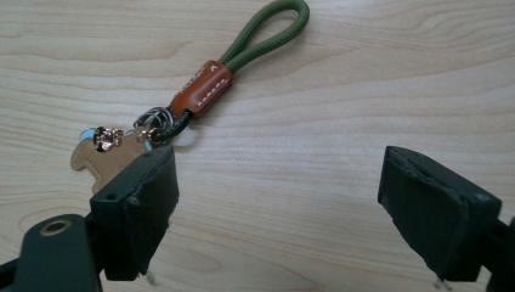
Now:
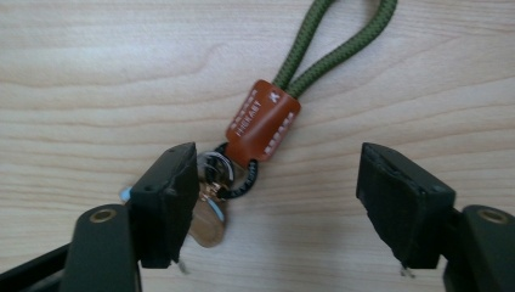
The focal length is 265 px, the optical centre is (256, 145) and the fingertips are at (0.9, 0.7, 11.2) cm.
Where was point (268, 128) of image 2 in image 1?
[203, 89]
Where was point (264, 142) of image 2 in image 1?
[198, 99]
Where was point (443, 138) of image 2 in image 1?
[353, 118]
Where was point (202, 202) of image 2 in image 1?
[140, 143]
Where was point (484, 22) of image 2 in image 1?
[379, 40]
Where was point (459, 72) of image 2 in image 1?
[363, 71]
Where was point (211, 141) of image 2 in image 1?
[165, 106]
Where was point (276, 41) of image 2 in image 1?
[227, 43]
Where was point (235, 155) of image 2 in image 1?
[175, 108]
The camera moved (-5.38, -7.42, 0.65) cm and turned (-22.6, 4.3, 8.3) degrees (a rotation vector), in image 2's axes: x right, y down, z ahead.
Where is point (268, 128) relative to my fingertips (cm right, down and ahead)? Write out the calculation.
In image 1: (203, 89)
Lens distortion: small
With the camera's turn undone = (203, 89) rotated by (22.6, -4.3, -8.3) degrees = (152, -27)
Shift in y = -27 - 128 = -155 px
Pixels from centre = -27 - 145 = -172 px
Depth = (focal length × move down - pixels from centre × move ahead) / shift = (265 × (-7.42) - (-172) × 0.65) / (-155) = (-1966.3 - (-111.8)) / (-155) = -1854.5 / (-155) = 12.0 cm
Right of the camera = (x - centre x) × depth / focal length = (268 - 256) × 12.0 / 265 = 0.5 cm
Down from the camera = (y - centre y) × depth / focal length = (128 - 145) × 12.0 / 265 = -0.8 cm
From the fingertips = (right, down, depth) - fingertips = (0.5, -0.8, 12.0) - (0.9, 0.7, 11.2) = (-0.4, -1.5, 0.8) cm
Between the fingers? maybe
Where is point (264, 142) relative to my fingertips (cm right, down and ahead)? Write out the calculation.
In image 1: (198, 99)
Lens distortion: small
With the camera's turn undone = (198, 99) rotated by (22.6, -4.3, -8.3) degrees = (150, -13)
Shift in y = -13 - 142 = -155 px
Pixels from centre = -13 - 145 = -158 px
Depth = (focal length × move down - pixels from centre × move ahead) / shift = (265 × (-7.42) - (-158) × 0.65) / (-155) = (-1966.3 - (-102.7)) / (-155) = -1863.6 / (-155) = 12.0 cm
Right of the camera = (x - centre x) × depth / focal length = (264 - 256) × 12.0 / 265 = 0.4 cm
Down from the camera = (y - centre y) × depth / focal length = (142 - 145) × 12.0 / 265 = -0.1 cm
From the fingertips = (right, down, depth) - fingertips = (0.4, -0.1, 12.0) - (0.9, 0.7, 11.2) = (-0.5, -0.8, 0.8) cm
Between the fingers? maybe
